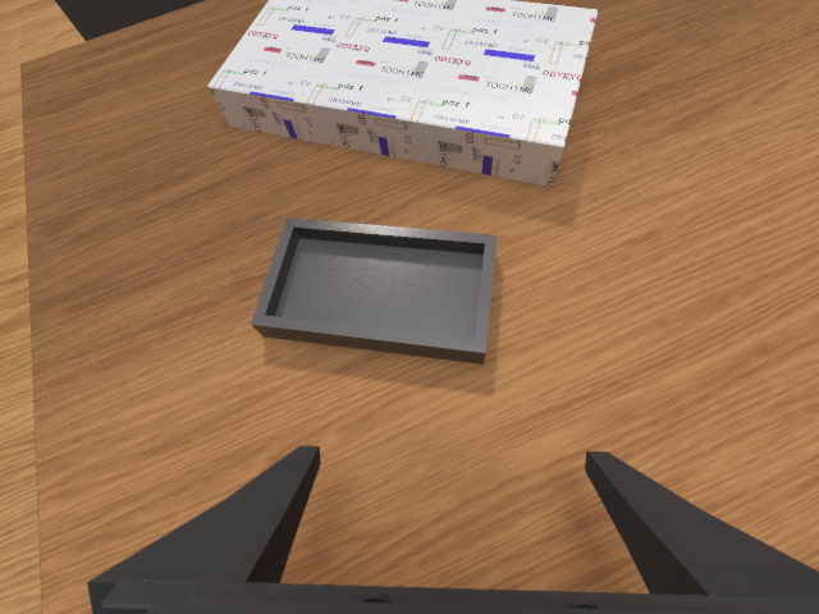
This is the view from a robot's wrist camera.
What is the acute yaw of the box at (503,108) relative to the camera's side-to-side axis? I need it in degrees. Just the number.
18
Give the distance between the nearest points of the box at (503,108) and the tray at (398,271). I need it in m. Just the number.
0.047
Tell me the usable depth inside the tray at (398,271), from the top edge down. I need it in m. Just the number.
0.010
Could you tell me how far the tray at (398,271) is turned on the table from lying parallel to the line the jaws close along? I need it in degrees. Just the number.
8
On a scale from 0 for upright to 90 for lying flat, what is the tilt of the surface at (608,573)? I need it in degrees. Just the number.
90
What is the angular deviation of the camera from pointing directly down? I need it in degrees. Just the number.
26
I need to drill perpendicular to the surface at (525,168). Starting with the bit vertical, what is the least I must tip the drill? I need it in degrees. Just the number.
90
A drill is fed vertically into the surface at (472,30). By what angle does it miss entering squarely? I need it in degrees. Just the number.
0
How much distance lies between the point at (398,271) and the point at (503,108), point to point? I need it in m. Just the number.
0.098
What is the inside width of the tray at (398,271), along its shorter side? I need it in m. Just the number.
0.048
